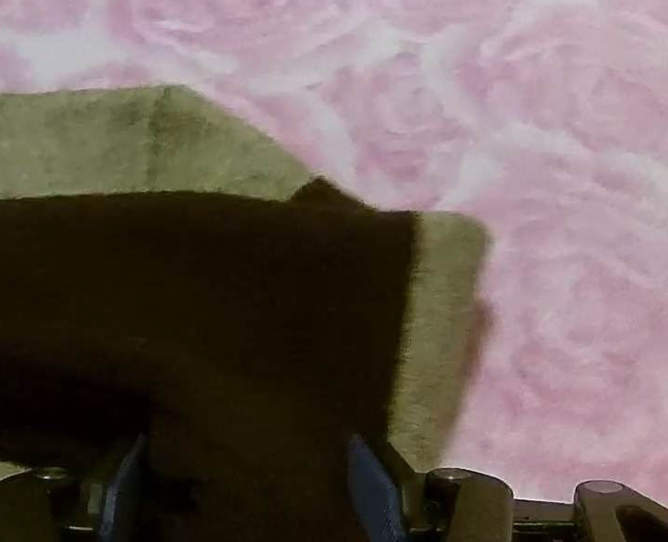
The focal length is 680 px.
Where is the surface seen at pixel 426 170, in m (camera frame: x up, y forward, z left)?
(0.034, 0.231, -0.032)

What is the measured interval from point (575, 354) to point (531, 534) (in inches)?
3.97

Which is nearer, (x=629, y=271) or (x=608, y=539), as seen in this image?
(x=608, y=539)

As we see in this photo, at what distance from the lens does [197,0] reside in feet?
1.005

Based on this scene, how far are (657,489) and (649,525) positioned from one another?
0.084m

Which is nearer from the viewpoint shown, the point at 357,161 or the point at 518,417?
the point at 518,417

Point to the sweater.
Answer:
[32, 288]

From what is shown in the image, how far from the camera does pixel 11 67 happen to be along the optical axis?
28.1 centimetres

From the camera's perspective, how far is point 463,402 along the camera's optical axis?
0.527ft

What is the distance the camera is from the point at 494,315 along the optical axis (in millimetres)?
189

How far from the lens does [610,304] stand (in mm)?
193

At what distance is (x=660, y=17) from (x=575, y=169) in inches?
5.86

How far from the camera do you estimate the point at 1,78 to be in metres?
0.276

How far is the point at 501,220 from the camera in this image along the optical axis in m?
0.215

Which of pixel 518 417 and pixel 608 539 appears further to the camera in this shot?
pixel 518 417

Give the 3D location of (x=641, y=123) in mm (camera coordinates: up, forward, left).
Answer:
(59, 251, -124)

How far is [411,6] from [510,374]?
196 millimetres

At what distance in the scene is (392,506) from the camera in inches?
3.90
